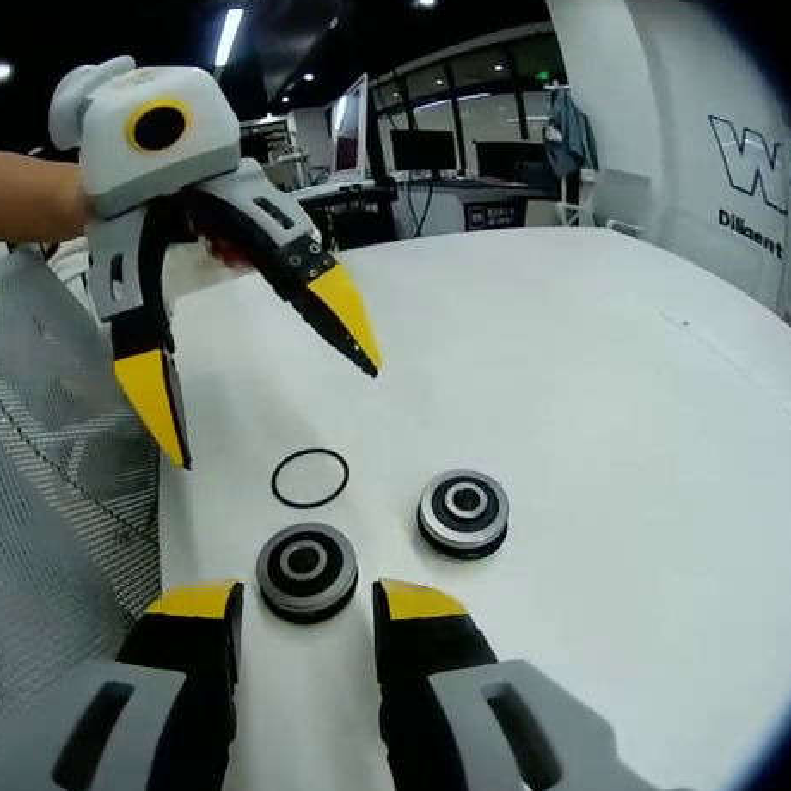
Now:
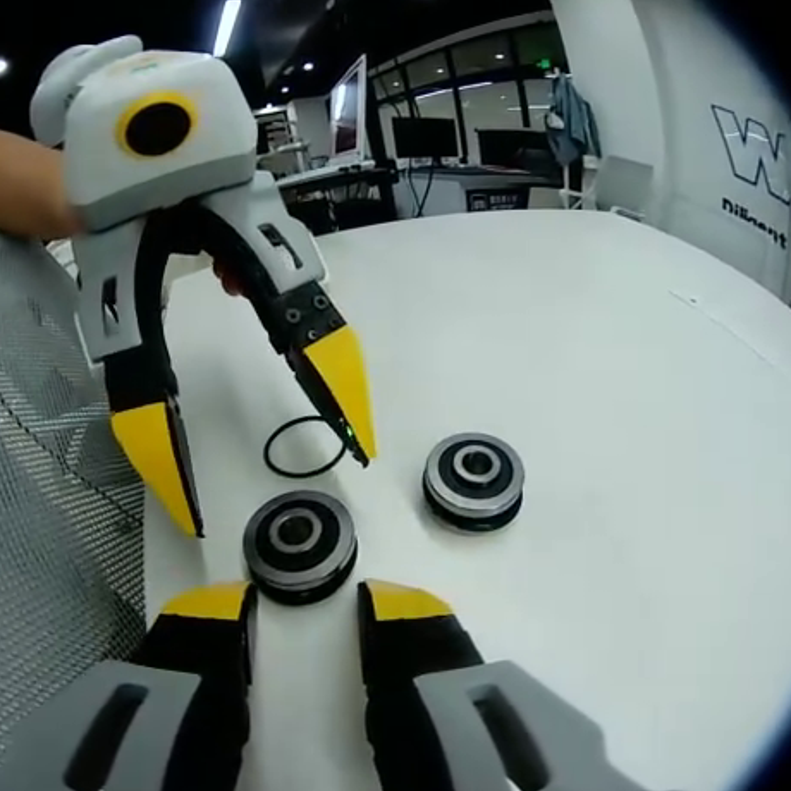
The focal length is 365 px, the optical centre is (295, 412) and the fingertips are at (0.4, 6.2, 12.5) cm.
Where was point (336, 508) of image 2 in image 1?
[339, 539]
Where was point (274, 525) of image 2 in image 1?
[284, 554]
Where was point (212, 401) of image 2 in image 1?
[217, 428]
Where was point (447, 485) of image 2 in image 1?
[439, 520]
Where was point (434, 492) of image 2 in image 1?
[427, 526]
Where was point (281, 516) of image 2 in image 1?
[290, 547]
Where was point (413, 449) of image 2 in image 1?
[409, 481]
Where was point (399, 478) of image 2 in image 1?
[396, 509]
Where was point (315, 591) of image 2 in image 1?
[321, 613]
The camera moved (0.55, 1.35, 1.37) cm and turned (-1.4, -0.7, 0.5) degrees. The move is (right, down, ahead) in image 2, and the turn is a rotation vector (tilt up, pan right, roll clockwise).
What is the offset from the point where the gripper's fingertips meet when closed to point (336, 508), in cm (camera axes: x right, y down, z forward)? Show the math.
In image 1: (339, 539)
Lens distortion: too large to triangulate
Estimated depth ≈ 13.4 cm
Right of the camera = (x - centre x) · depth / focal length = (336 - 295) · 13.4 / 365 = 1.5 cm
Down from the camera = (y - centre y) · depth / focal length = (508 - 412) · 13.4 / 365 = 3.5 cm
From the fingertips = (right, down, depth) - fingertips = (1.5, 3.5, 13.4) - (0.4, 6.2, 12.5) = (1.1, -2.7, 0.9) cm
Would closing now pinch that exact spot? no
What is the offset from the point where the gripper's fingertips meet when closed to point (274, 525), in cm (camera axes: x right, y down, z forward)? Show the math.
In image 1: (284, 554)
Lens distortion: too large to triangulate
Estimated depth ≈ 13.2 cm
Right of the camera = (x - centre x) · depth / focal length = (274 - 295) · 13.2 / 365 = -0.8 cm
Down from the camera = (y - centre y) · depth / focal length = (525 - 412) · 13.2 / 365 = 4.1 cm
From the fingertips = (right, down, depth) - fingertips = (-0.8, 4.1, 13.2) - (0.4, 6.2, 12.5) = (-1.2, -2.1, 0.7) cm
Would closing now pinch that exact spot? no
